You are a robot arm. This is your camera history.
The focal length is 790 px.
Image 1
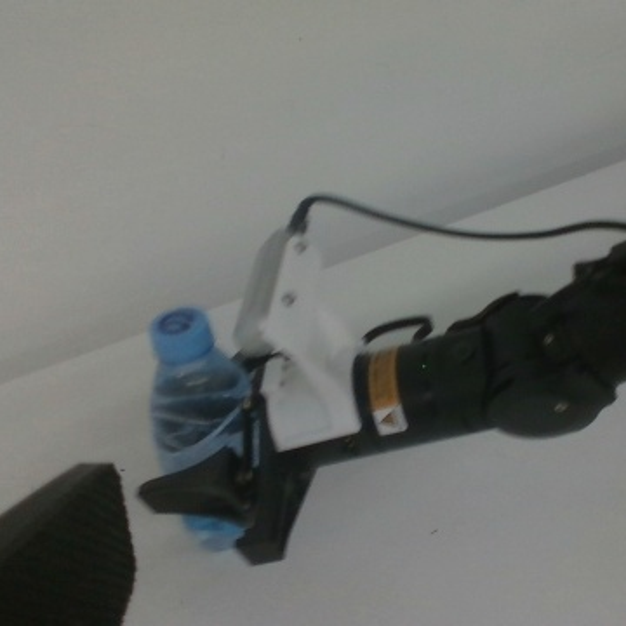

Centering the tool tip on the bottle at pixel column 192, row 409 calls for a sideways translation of 11.6cm left.
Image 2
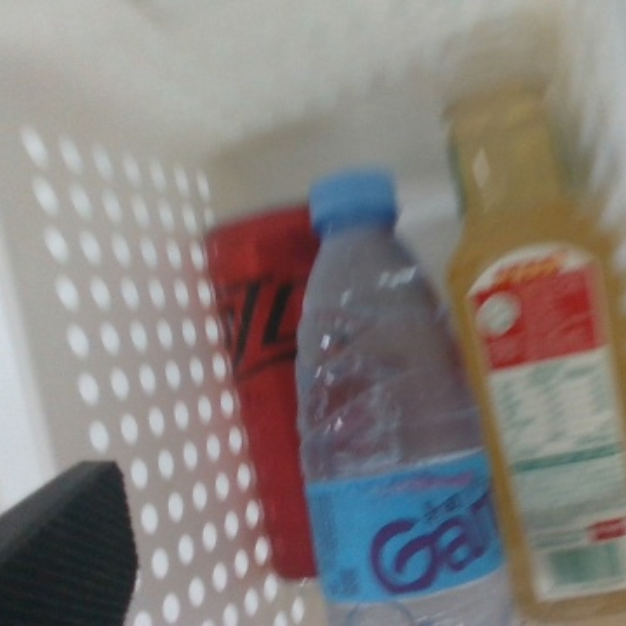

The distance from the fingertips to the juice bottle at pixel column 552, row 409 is 14.3cm.
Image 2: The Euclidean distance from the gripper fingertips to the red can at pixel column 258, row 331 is 20.2cm.
